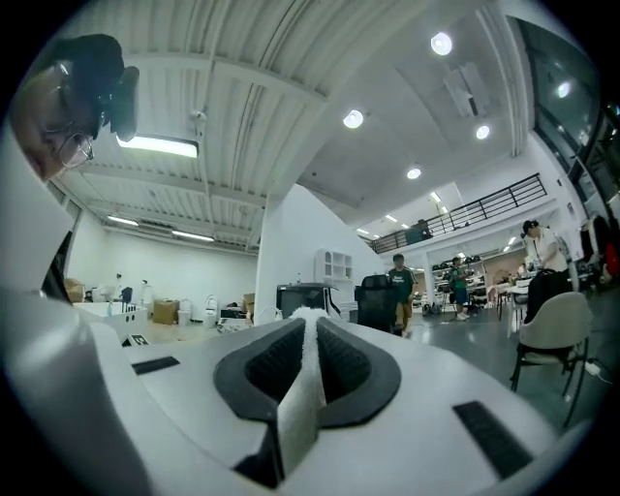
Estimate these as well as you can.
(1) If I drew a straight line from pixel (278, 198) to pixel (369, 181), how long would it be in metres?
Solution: 5.51
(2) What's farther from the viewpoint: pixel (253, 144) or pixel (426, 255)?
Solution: pixel (426, 255)
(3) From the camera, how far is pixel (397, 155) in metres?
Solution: 4.62
